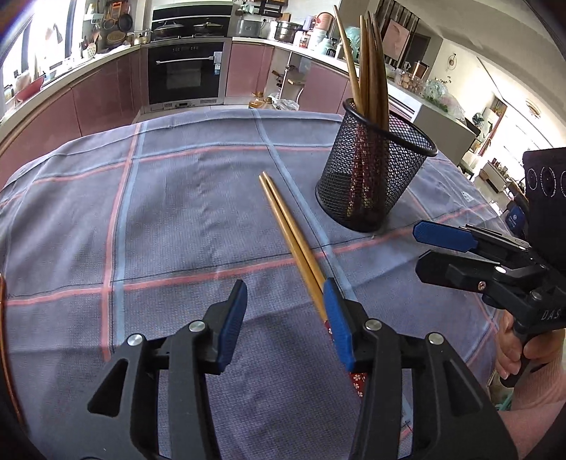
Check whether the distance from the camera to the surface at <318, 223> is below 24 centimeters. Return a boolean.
true
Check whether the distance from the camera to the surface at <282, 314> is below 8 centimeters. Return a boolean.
false
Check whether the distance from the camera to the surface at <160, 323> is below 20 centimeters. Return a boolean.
true
